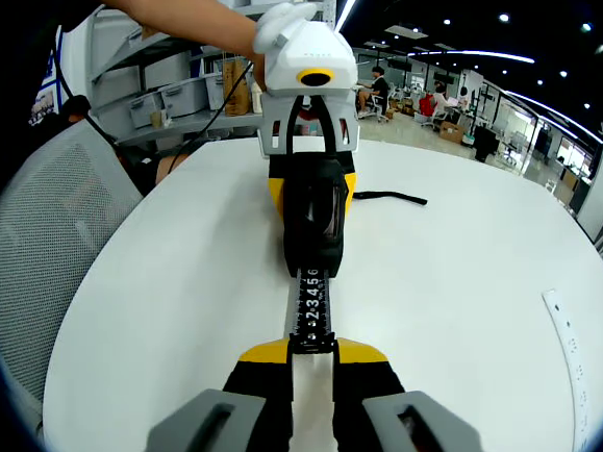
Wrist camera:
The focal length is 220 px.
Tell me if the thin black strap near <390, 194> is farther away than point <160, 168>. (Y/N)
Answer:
N
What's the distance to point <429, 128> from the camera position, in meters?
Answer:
From the viewpoint of this photo, point <429, 128> is 3.940 m away.
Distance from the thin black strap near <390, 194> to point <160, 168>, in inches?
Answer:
The actual distance between point <160, 168> and the thin black strap near <390, 194> is close to 38.0 in.
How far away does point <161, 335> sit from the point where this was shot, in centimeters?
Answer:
The range from the camera to point <161, 335> is 13.3 cm.
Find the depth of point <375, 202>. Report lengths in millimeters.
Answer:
Along the camera's viewing axis, point <375, 202> is 271 mm out.
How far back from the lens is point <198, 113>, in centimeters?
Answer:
The distance between the lens and point <198, 113> is 111.3 cm.
